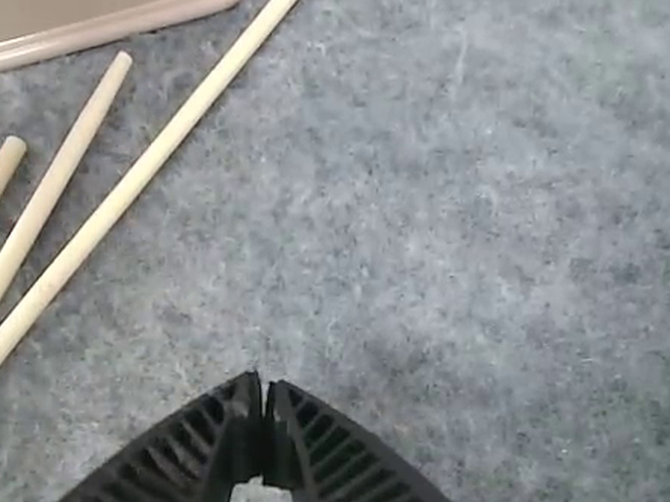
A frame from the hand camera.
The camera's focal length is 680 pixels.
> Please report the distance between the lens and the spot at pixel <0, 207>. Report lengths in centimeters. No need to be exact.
18 cm
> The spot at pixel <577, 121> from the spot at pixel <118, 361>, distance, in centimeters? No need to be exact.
13 cm
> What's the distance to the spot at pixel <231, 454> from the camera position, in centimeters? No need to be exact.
11 cm
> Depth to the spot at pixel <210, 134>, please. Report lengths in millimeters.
181 mm
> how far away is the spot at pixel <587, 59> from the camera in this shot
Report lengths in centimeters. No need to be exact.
18 cm
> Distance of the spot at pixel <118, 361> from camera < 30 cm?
yes
